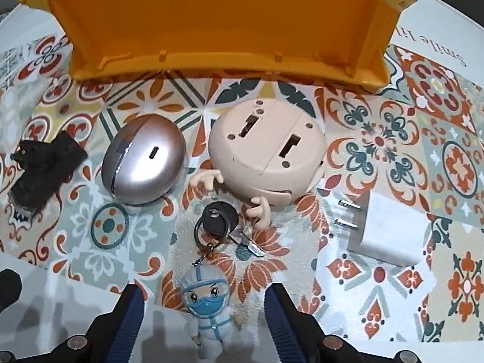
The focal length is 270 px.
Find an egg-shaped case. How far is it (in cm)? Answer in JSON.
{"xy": [143, 164], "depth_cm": 15.7}
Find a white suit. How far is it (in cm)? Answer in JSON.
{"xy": [207, 314], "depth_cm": 13.5}
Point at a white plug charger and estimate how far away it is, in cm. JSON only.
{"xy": [384, 230], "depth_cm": 13.1}
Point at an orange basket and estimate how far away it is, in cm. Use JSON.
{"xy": [221, 5], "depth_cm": 14.3}
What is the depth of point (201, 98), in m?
0.199
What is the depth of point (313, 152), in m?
0.137
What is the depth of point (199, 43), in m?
0.184
